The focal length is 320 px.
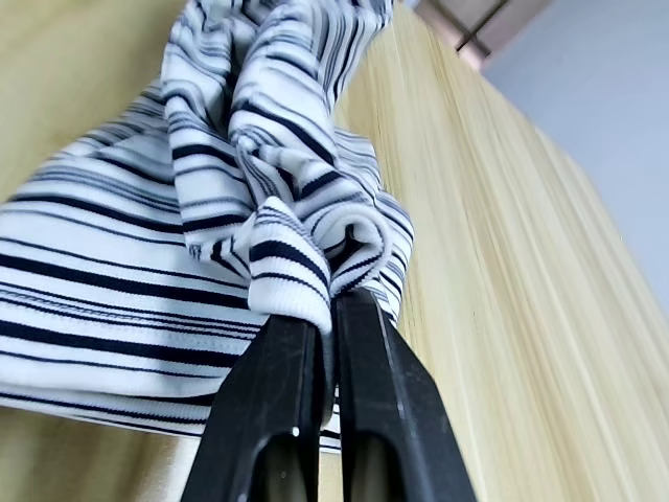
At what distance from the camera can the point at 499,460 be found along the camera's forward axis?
0.184m

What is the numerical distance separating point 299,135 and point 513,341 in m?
0.228

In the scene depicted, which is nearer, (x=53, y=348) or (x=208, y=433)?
(x=208, y=433)

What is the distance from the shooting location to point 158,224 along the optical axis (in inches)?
5.12

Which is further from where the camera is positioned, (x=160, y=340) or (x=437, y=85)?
(x=437, y=85)

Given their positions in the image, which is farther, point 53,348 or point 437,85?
point 437,85

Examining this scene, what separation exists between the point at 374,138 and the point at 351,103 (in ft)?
0.135

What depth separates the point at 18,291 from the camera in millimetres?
100

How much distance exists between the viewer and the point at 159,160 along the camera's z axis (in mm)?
141

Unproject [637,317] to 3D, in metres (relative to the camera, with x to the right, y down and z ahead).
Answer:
(0.465, 0.073, 0.480)

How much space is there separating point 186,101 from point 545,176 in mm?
607

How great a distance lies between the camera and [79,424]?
3.88 inches

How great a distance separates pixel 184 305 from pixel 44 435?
55 millimetres

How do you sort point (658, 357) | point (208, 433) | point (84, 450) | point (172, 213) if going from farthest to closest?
point (658, 357), point (172, 213), point (84, 450), point (208, 433)

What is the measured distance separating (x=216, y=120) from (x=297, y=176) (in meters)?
0.072

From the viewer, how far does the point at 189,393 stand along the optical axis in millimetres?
113

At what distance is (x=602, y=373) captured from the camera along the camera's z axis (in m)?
0.315

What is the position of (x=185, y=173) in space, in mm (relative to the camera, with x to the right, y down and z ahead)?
(-59, -39, 128)

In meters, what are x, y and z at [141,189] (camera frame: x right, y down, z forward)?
(-0.079, -0.033, 0.132)

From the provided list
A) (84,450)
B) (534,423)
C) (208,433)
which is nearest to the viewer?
(208,433)

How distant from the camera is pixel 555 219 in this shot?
0.475 metres

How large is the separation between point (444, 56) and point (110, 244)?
2.043ft

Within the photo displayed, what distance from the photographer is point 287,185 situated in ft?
0.351
